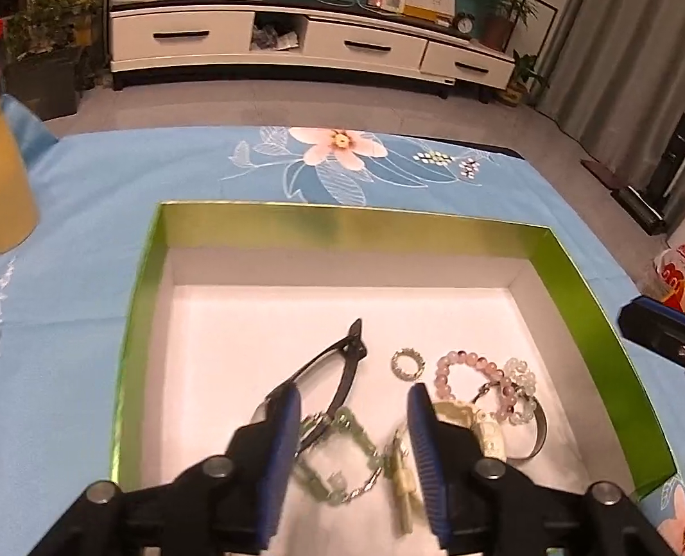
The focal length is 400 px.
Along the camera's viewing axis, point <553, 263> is 10.5 inches out.
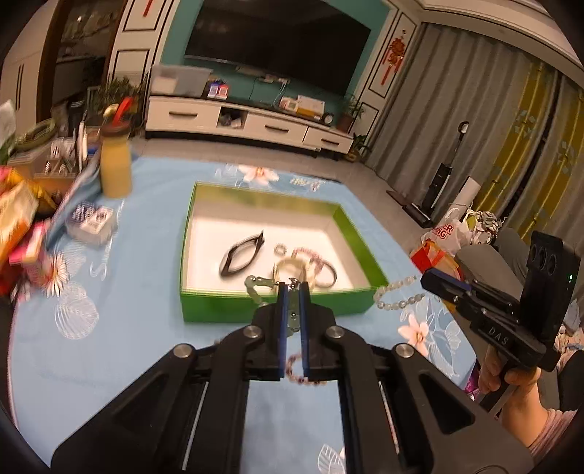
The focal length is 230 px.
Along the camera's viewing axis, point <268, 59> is 62.3 inches out.
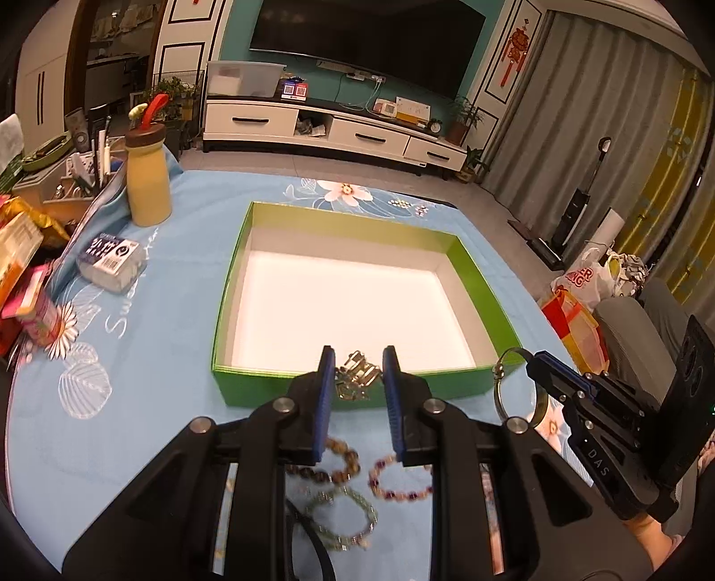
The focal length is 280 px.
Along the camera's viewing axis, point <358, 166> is 74.3 inches out.
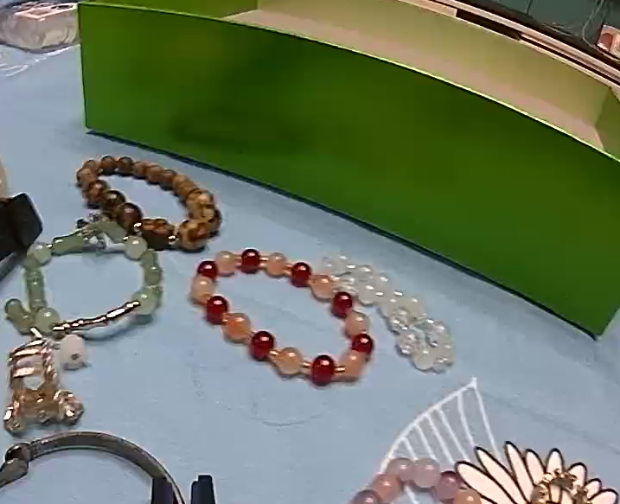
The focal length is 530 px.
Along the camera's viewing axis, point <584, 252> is 7.7 inches out.
